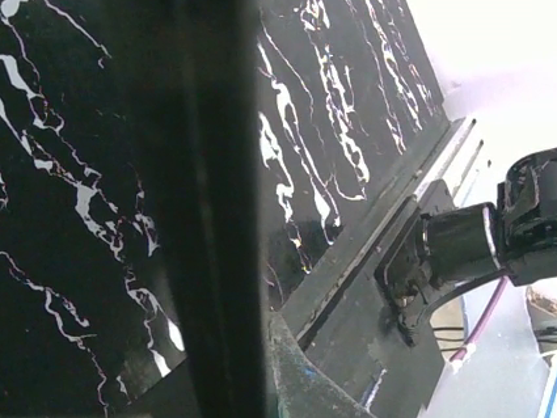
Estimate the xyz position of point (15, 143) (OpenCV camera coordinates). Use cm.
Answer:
(-9.9, -2.5, 21.2)

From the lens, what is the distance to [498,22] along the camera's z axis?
67.6 cm

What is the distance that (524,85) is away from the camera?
69.2 cm

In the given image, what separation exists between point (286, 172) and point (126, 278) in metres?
0.150

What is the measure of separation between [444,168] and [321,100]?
0.238 m

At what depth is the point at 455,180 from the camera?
0.627 meters

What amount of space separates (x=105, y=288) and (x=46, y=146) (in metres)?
0.061

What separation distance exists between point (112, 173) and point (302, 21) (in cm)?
23.8

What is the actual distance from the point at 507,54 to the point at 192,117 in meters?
0.716

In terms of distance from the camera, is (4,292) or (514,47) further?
(514,47)

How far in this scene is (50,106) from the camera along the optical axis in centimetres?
23.0

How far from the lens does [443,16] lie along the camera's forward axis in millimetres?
693

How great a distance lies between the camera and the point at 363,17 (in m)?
0.532

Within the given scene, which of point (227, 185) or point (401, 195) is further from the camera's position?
point (401, 195)

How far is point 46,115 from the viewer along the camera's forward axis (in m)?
0.227

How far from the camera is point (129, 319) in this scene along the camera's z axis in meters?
0.233

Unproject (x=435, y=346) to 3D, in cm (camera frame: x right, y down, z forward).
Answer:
(13.3, 11.7, 47.7)

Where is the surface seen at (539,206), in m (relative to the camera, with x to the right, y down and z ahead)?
(0.187, -0.001, 0.413)

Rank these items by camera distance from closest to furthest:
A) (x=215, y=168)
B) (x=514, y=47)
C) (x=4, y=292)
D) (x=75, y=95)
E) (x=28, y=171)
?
(x=215, y=168) → (x=4, y=292) → (x=28, y=171) → (x=75, y=95) → (x=514, y=47)

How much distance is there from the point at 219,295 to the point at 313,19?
16.56 inches

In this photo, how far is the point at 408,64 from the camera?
0.596 metres

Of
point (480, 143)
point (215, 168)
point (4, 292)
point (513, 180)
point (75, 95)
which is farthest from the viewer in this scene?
point (480, 143)
